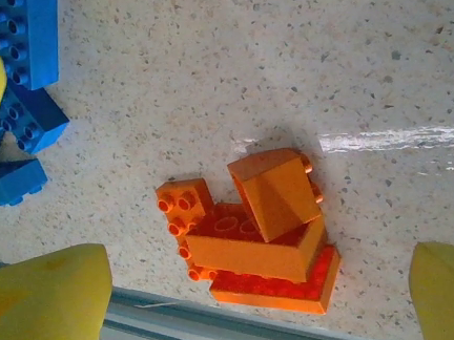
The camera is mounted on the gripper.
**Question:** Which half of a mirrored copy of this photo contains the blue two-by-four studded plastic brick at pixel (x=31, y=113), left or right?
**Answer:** Right

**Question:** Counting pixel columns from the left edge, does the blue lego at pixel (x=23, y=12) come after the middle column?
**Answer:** No

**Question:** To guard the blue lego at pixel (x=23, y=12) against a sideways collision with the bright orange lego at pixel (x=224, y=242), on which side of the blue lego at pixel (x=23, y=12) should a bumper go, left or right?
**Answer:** Right

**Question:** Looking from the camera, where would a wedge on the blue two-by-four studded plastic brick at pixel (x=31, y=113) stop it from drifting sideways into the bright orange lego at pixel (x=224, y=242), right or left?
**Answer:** Right

